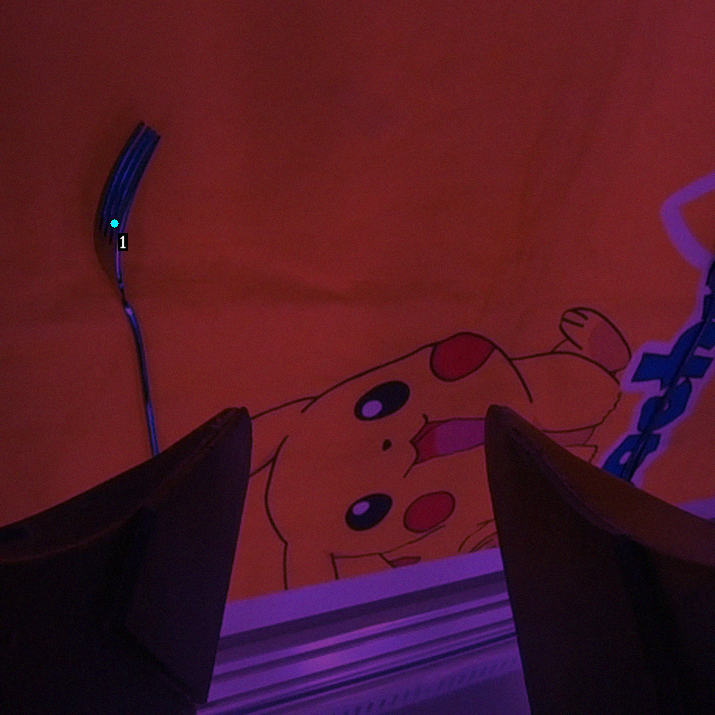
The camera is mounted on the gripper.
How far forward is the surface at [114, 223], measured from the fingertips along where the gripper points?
3 inches more.
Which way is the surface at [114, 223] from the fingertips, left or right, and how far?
Roughly 3 inches to the left for the surface at [114, 223].
